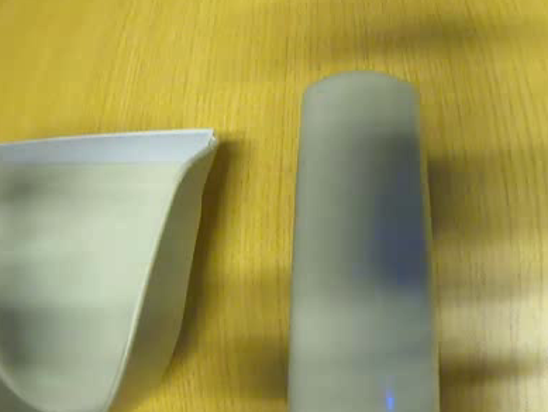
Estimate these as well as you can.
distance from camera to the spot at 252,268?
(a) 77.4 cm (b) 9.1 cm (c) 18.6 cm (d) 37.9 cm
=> (c) 18.6 cm
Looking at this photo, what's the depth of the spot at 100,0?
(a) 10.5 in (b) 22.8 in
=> (a) 10.5 in
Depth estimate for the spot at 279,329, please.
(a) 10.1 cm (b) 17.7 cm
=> (b) 17.7 cm
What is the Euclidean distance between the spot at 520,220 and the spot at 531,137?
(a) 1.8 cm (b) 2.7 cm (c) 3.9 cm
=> (c) 3.9 cm
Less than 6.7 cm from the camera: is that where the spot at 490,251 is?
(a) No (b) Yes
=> (a) No
